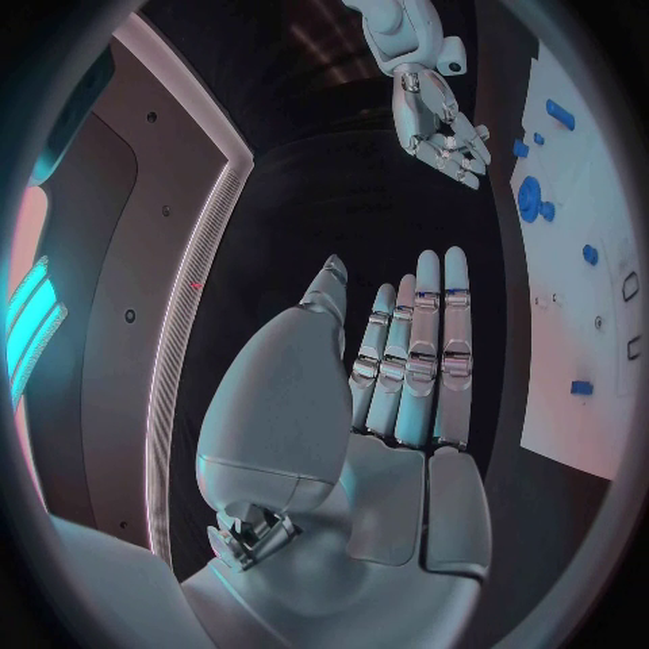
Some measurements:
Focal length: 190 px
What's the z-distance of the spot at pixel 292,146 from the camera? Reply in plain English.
The estimated depth of the spot at pixel 292,146 from the camera is 1.058m.
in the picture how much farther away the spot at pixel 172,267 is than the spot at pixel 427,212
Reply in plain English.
The extra depth of the spot at pixel 172,267 over the spot at pixel 427,212 is 0.396m.
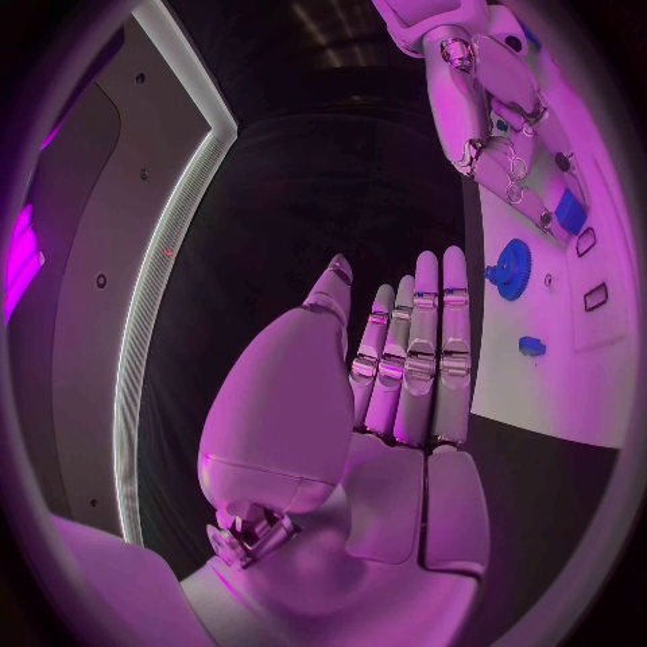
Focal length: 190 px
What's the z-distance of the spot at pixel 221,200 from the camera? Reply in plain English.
The estimated depth of the spot at pixel 221,200 from the camera is 0.904m.
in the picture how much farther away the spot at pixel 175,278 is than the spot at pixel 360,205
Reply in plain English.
The extra depth of the spot at pixel 175,278 over the spot at pixel 360,205 is 0.262m.
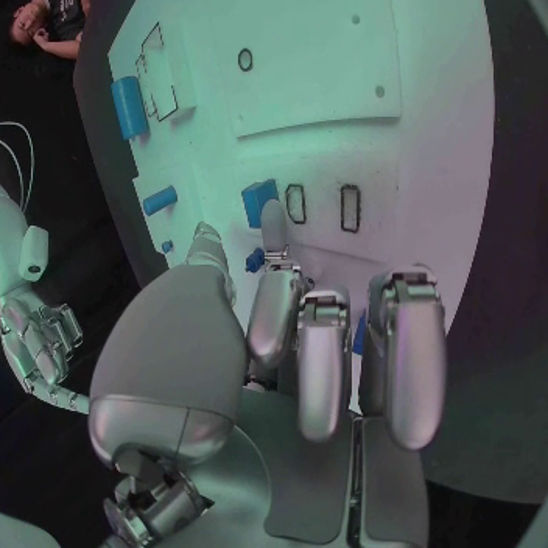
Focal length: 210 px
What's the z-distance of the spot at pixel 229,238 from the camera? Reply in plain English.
The estimated depth of the spot at pixel 229,238 from the camera is 0.201m.
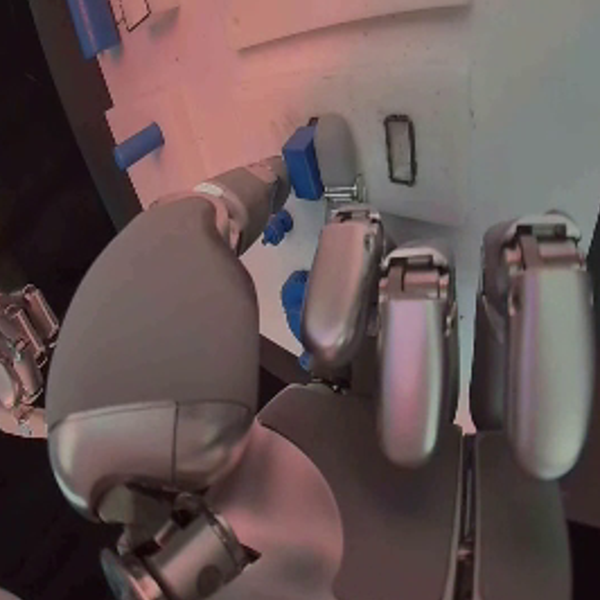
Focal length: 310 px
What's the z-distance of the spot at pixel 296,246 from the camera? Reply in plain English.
The estimated depth of the spot at pixel 296,246 from the camera is 0.200m.
